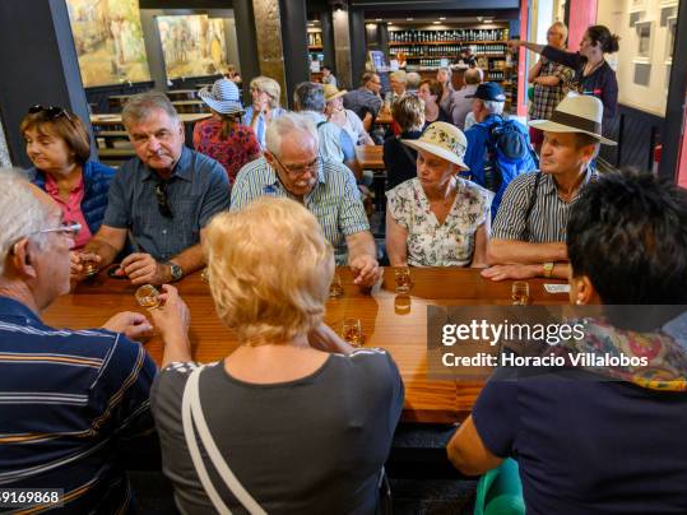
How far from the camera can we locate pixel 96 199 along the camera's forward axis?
2.69 meters

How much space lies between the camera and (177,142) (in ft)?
7.96

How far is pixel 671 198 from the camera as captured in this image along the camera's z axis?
953mm

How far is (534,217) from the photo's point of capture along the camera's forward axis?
2260 millimetres

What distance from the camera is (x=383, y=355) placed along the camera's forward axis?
1.14m

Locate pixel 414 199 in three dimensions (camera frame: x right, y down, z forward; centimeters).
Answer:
(34, -28, 248)

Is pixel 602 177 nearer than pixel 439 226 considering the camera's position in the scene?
Yes

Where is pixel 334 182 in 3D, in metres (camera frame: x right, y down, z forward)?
(-0.04, -0.35, 2.43)

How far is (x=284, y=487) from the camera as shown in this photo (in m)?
0.99

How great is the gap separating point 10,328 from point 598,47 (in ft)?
17.2

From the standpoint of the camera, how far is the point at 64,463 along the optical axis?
1161 millimetres

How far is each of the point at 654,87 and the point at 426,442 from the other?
590cm

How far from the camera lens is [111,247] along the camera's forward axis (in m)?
2.51

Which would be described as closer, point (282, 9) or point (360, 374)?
point (360, 374)

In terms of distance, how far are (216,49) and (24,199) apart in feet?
55.4

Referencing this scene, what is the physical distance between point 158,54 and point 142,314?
46.5ft

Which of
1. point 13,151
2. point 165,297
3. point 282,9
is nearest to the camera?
point 165,297

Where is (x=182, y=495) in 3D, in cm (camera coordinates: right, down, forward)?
(-34, 50, 109)

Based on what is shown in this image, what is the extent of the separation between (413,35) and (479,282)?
55.6 ft

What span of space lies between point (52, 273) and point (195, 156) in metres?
1.33

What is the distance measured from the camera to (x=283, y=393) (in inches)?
38.5

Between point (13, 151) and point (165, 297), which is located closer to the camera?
point (165, 297)

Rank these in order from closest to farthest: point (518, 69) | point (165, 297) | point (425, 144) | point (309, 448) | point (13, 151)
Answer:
point (309, 448) → point (165, 297) → point (425, 144) → point (13, 151) → point (518, 69)
